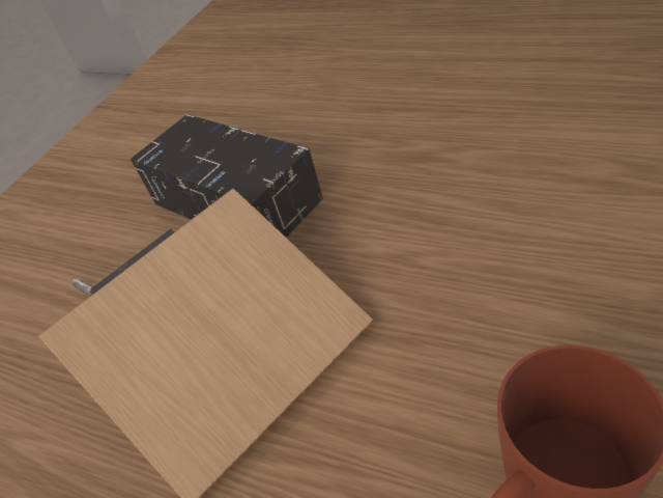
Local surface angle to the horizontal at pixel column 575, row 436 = 0°
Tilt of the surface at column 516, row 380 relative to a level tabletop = 88°
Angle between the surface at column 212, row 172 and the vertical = 90°
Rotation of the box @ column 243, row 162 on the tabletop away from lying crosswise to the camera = 36°
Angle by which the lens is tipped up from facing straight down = 45°
